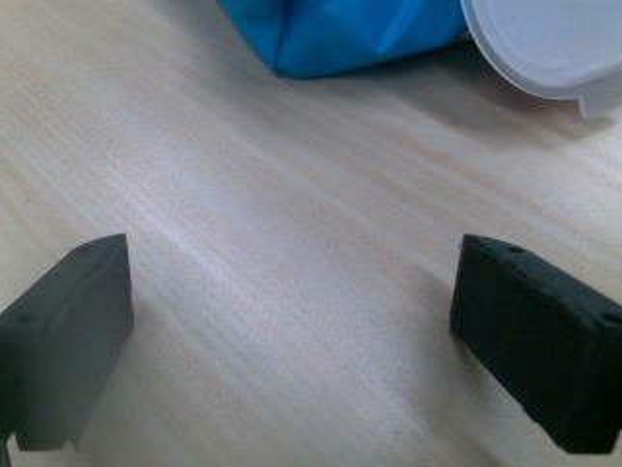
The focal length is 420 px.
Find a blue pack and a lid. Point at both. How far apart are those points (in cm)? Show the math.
Blue pack: at (315, 37), depth ≈ 12.4 cm
Lid: at (576, 49), depth ≈ 12.0 cm
Gap in the image plane ≈ 7.4 cm
Depth gap = 12.4 − 12.0 = 0.4 cm
Straight-line distance = √(gap in the image plane² + depth gap²) = √(7.4² + 0.4²) = 7.4 cm
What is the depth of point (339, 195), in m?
0.121
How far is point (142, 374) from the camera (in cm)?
9.7
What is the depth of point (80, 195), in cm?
12.2
